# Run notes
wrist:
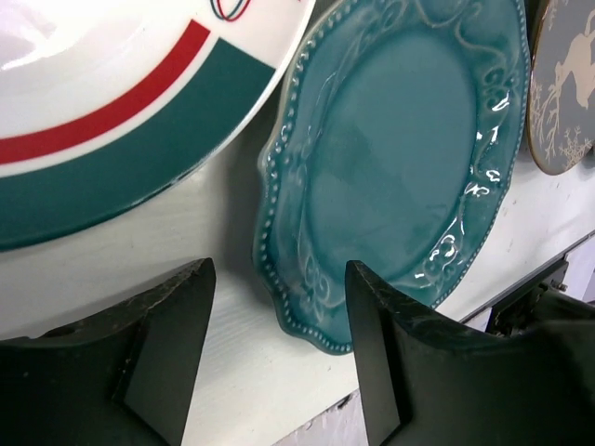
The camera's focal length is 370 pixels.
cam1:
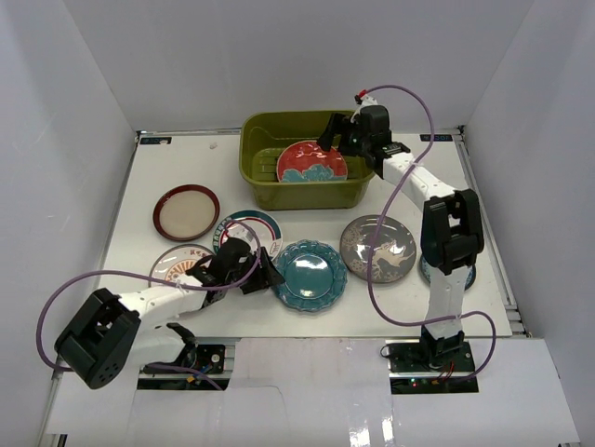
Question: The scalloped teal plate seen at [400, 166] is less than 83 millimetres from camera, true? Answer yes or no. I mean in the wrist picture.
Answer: no

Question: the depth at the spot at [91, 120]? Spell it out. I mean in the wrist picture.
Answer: one hundred millimetres

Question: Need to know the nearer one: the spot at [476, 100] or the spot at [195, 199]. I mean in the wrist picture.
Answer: the spot at [195, 199]

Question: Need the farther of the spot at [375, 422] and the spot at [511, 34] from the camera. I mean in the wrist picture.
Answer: the spot at [511, 34]

